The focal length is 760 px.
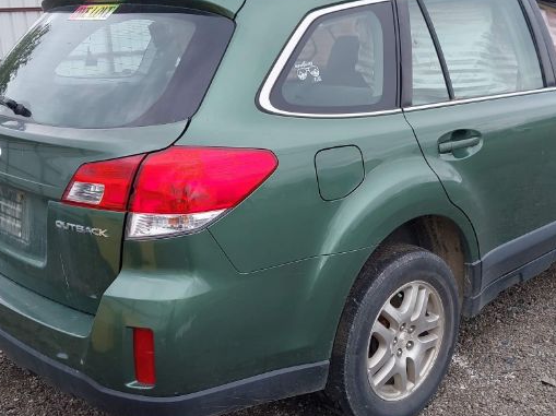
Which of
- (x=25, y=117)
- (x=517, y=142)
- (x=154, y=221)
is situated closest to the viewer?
(x=154, y=221)

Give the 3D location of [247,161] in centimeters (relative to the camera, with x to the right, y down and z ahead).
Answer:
(-9, -14, 233)

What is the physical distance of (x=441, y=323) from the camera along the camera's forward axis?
10.1 feet

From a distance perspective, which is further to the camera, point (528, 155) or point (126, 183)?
point (528, 155)

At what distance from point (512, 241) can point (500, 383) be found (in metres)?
0.64

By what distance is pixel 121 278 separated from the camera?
2.31 metres

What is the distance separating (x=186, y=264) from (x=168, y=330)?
0.20 metres

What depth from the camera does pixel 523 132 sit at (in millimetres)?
3271

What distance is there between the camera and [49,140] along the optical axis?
2.48m

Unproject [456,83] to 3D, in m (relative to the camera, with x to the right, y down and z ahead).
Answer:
(0.74, -0.52, 3.11)

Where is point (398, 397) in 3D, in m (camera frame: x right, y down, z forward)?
(0.47, 0.75, 2.94)

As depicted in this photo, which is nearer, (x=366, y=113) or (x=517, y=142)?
(x=366, y=113)

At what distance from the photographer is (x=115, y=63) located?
8.90 feet

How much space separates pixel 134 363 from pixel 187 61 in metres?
0.96

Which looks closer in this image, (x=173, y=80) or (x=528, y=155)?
(x=173, y=80)

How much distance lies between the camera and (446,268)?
2986 mm

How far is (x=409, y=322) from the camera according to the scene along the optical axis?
2.91 m

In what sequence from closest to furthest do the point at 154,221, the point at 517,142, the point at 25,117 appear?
1. the point at 154,221
2. the point at 25,117
3. the point at 517,142

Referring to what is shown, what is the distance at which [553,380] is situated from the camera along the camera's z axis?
10.7 ft

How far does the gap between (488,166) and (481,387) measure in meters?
0.97

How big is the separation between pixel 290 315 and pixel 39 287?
0.86 metres

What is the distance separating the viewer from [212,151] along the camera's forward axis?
230cm

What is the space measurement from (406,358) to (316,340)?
1.84 feet
